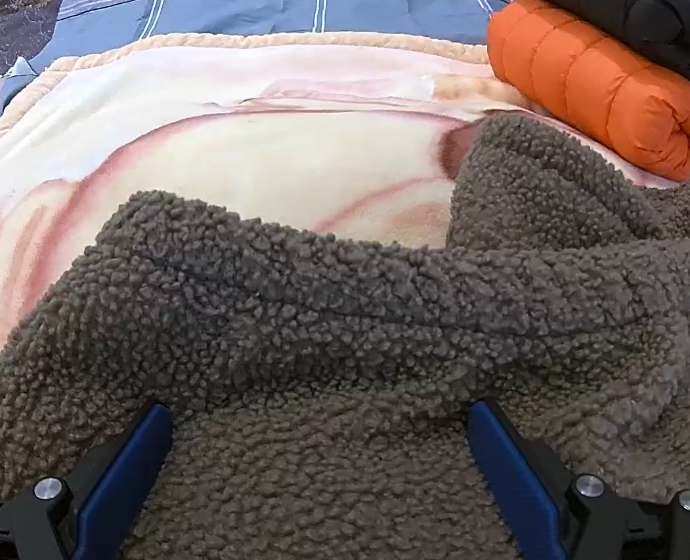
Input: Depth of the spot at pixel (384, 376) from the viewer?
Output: 107 millimeters
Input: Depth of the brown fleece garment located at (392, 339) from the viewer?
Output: 103 millimeters
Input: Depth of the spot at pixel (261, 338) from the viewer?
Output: 101 millimeters
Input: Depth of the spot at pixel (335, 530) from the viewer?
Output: 84 millimeters
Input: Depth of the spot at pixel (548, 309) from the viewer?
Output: 103 millimeters
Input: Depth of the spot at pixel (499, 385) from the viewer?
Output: 107 millimeters
